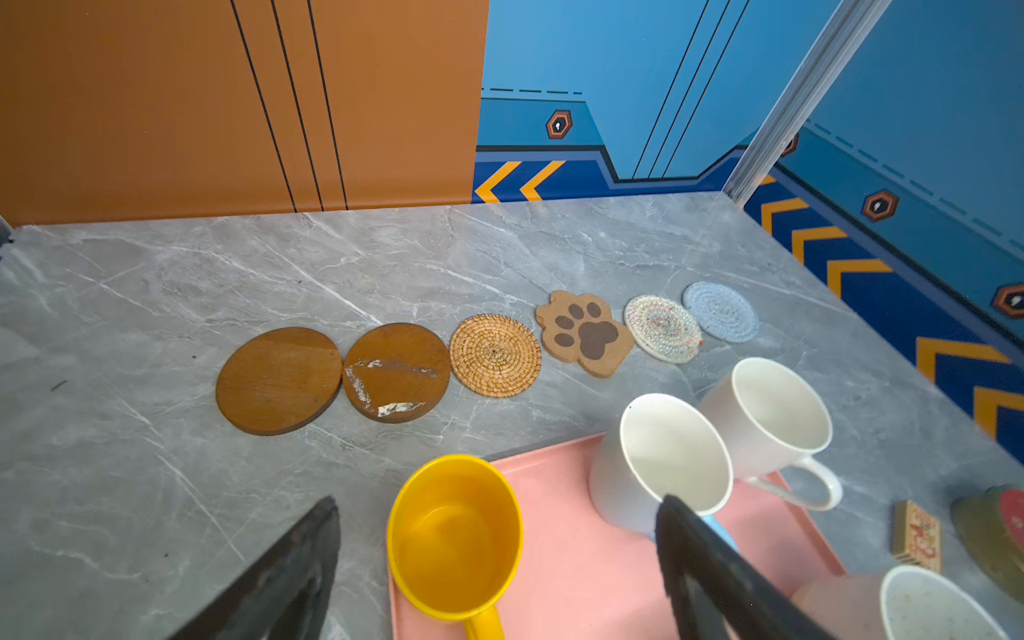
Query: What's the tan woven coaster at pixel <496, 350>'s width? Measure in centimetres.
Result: 10.4
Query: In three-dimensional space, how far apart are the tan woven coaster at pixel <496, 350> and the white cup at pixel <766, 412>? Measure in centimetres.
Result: 27.2
